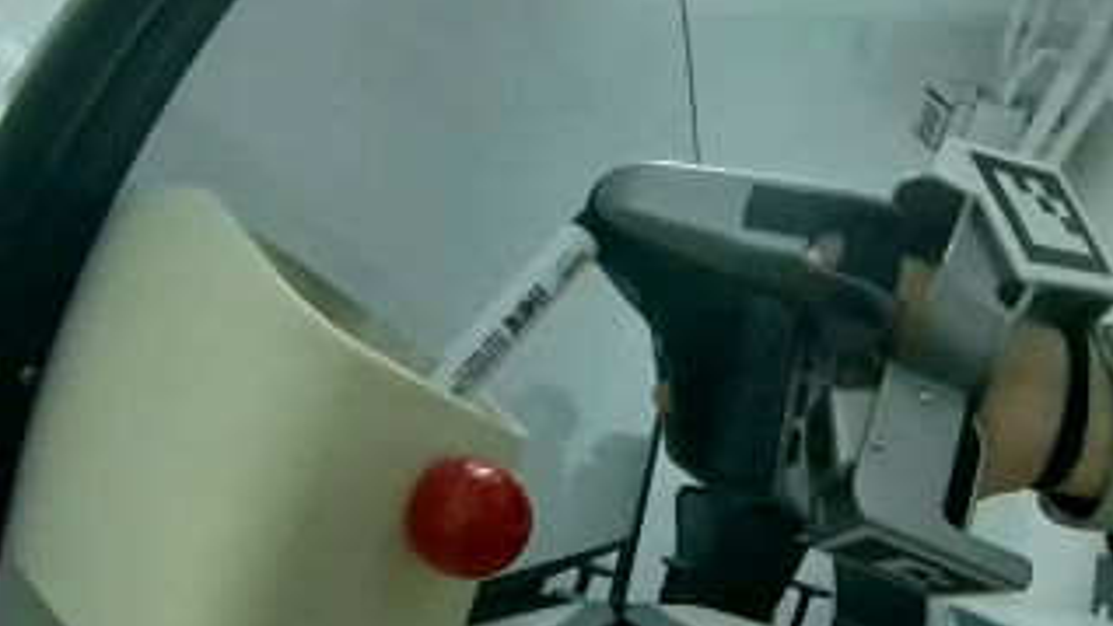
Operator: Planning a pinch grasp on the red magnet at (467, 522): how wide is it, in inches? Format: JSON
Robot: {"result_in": 1.2}
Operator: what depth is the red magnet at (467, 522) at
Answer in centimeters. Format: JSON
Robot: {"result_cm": 12.2}
